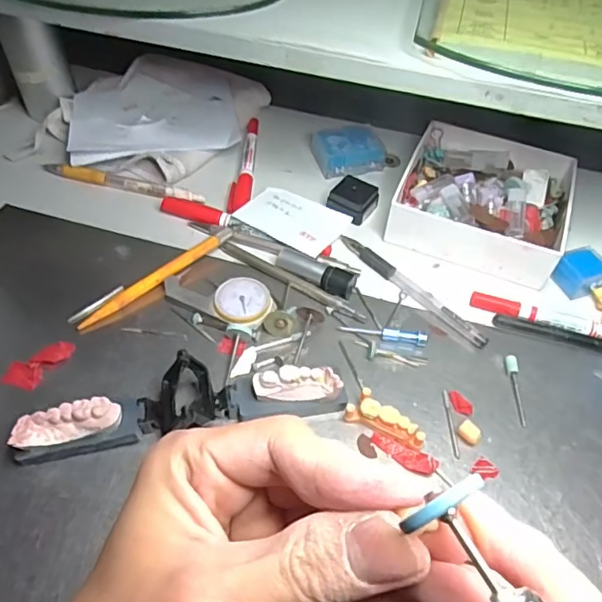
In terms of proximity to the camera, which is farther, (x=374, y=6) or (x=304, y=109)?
(x=304, y=109)

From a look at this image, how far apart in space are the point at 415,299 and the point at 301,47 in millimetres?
186

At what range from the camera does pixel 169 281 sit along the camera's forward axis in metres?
0.374

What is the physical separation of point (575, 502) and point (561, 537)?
0.92 inches

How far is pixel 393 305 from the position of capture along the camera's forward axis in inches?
14.91

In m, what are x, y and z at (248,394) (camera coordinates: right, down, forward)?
(-0.030, 0.055, 0.308)

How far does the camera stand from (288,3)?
362mm

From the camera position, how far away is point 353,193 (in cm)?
42.7

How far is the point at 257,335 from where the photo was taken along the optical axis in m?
0.346

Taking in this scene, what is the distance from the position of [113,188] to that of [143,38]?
0.126m

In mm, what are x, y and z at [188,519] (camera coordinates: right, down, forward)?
(-31, 60, 144)

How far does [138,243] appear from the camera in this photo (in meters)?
0.406

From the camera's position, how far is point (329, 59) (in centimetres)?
33.2

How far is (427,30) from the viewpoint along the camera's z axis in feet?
1.074

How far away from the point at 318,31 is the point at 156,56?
23.5 centimetres

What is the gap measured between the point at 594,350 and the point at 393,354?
5.39 inches

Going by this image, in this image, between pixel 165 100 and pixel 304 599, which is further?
pixel 165 100

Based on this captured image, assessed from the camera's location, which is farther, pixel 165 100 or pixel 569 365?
pixel 165 100

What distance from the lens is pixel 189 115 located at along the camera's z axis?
0.486 meters

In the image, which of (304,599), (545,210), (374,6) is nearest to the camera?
(304,599)

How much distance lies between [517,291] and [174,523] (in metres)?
0.317

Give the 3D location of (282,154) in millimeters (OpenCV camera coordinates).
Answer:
(-17, -135, 489)

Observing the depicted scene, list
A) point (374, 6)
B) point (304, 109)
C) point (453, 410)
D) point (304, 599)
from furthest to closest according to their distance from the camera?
point (304, 109), point (374, 6), point (453, 410), point (304, 599)
